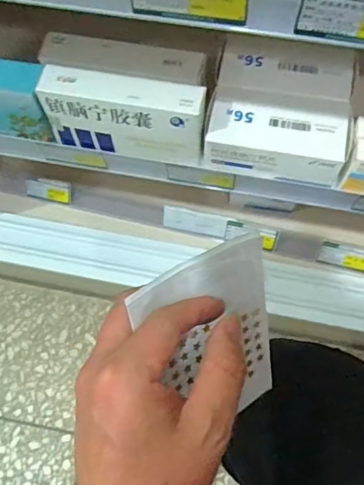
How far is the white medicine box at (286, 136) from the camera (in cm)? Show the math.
Endpoints: (207, 124), (348, 147)
Real size ≈ 13.2 cm
Size in pixels = √((348 - 207)² + (147 - 124)²) = 143 px
Focal length ≈ 480 px
Depth = focal length × real size / size in pixels = 480 × 13.2 / 143 = 44.3 cm
